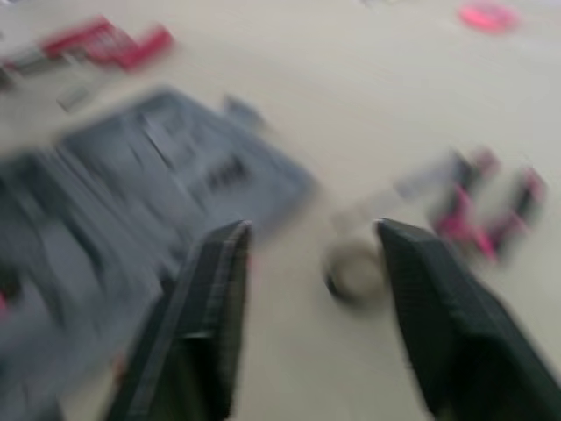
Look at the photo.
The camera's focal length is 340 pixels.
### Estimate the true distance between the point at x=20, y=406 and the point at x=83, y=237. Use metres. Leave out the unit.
0.098

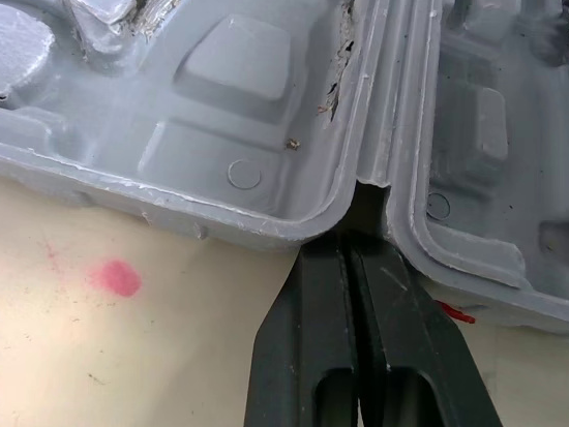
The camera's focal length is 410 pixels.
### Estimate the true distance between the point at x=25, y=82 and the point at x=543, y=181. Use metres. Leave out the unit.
0.133

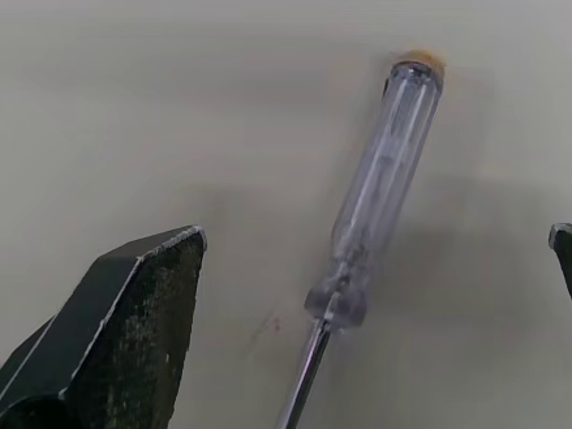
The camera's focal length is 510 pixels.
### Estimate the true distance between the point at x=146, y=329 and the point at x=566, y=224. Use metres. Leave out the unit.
0.075

